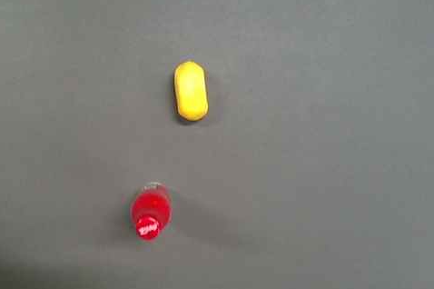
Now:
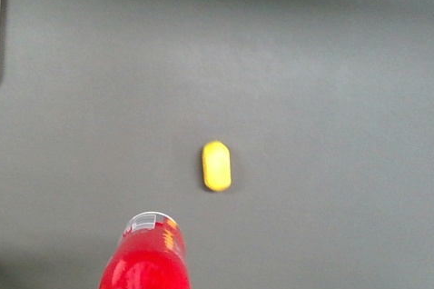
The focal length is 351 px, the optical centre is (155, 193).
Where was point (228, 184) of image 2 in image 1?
[205, 109]
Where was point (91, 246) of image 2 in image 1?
[53, 196]
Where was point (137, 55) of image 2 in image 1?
out of view
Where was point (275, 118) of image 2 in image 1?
[256, 33]
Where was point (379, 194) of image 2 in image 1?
[380, 117]
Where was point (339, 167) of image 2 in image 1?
[332, 88]
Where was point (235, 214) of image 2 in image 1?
[216, 150]
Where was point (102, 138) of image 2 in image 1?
[57, 68]
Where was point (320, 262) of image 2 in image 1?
[315, 200]
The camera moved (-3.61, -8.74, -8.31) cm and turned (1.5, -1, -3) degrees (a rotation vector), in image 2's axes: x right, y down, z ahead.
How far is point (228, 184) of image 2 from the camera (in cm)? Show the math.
In image 1: (205, 109)
Lens distortion: small
With the camera's turn undone = (205, 109) rotated by (-1.5, 1, 3) degrees = (215, 121)
Shift in y = 121 - 184 = -63 px
Pixels from centre = 121 - 193 = -72 px
Depth = (focal length * move down - pixels from centre * move ahead) / shift = (351 * (-8.74) - (-72) * (-8.31)) / (-63) = (-3067.74 - 598.32) / (-63) = -3666.06 / (-63) = 58.2 cm
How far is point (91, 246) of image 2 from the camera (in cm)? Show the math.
In image 1: (53, 196)
Lens distortion: small
With the camera's turn undone = (53, 196) rotated by (-1.5, 1, 3) degrees = (59, 200)
Shift in y = 200 - 246 = -46 px
Pixels from centre = 200 - 193 = 7 px
Depth = (focal length * move down - pixels from centre * move ahead) / shift = (351 * (-8.74) - 7 * (-8.31)) / (-46) = (-3067.74 - (-58.17)) / (-46) = -3009.57 / (-46) = 65.4 cm
